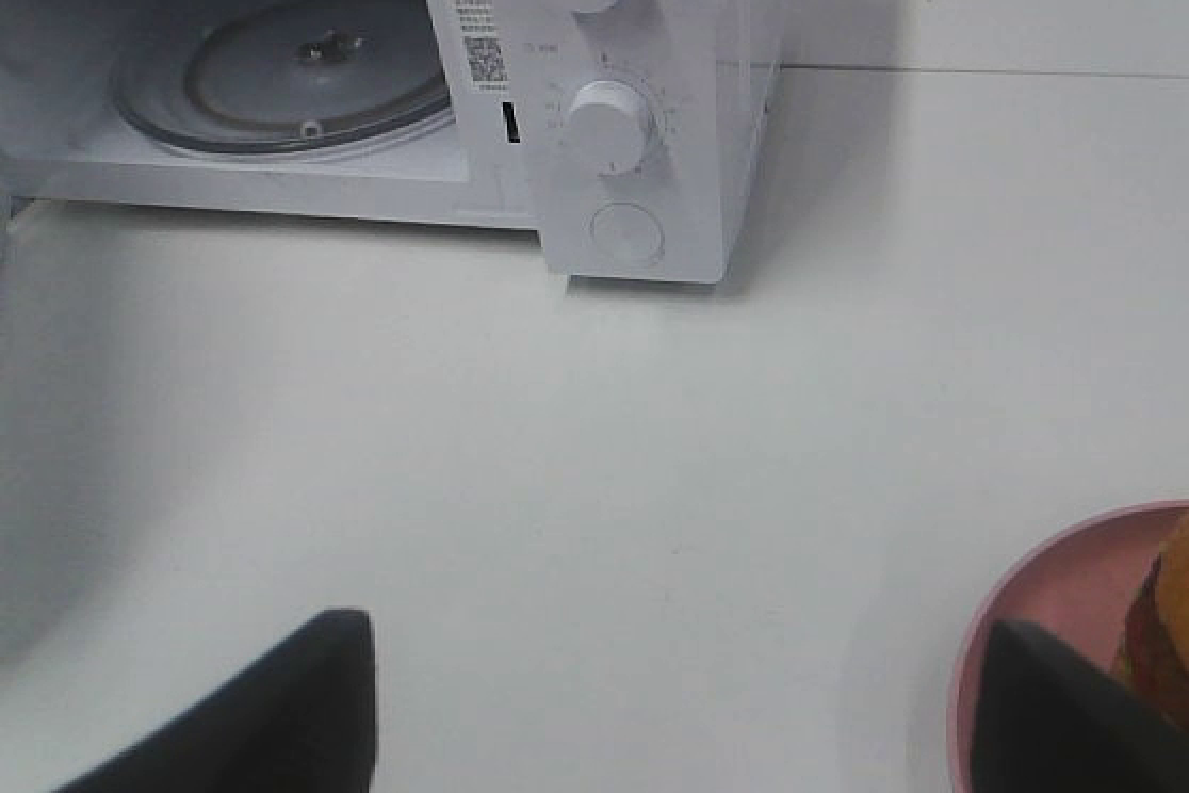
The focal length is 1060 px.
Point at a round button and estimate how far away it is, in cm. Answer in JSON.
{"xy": [627, 233], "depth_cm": 51.5}
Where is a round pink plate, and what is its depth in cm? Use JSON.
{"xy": [1077, 580], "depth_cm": 38.9}
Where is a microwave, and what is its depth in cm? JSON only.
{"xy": [569, 90], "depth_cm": 46.4}
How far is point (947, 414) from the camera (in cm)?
47.6
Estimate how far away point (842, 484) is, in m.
0.45
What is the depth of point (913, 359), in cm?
50.2
